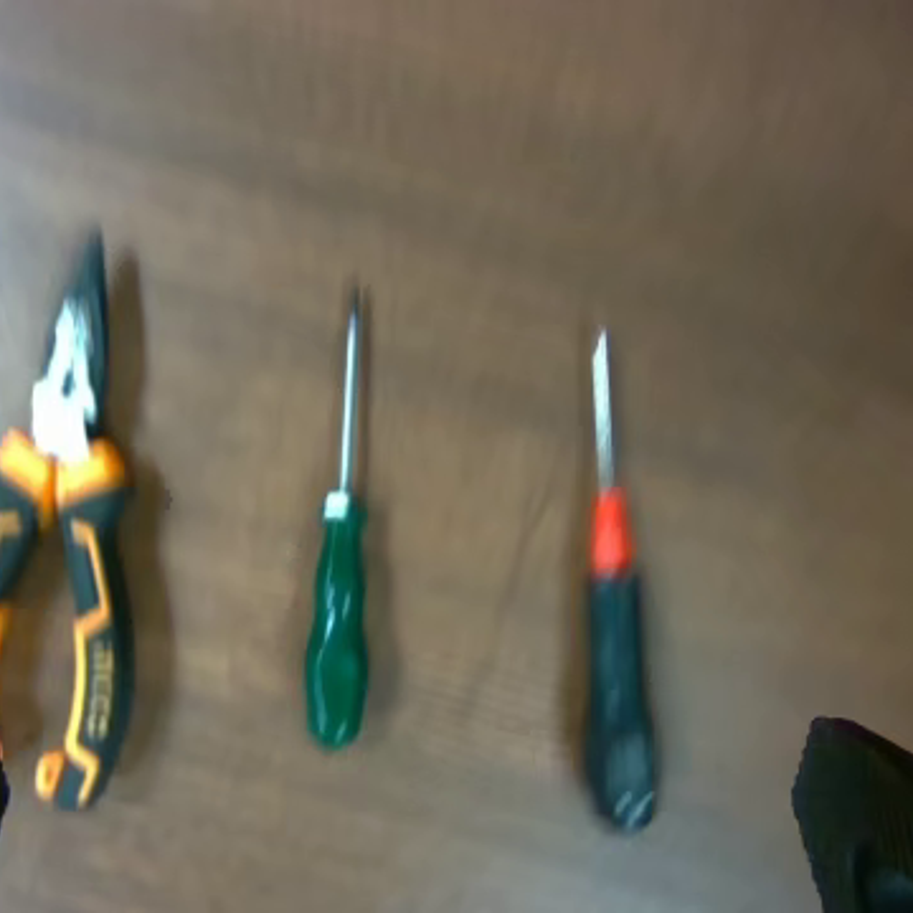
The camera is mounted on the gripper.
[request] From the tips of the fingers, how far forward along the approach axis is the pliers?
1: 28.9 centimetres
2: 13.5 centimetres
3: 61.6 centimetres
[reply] 2
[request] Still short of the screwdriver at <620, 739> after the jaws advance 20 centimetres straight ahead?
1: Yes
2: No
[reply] 2
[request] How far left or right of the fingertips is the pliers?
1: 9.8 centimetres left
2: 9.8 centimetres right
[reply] 1
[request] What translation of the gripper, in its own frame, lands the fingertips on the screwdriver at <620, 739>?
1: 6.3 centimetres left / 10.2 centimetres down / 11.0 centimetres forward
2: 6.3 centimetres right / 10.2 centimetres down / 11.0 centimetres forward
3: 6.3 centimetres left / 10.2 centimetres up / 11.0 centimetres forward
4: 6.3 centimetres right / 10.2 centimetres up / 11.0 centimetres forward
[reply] 2
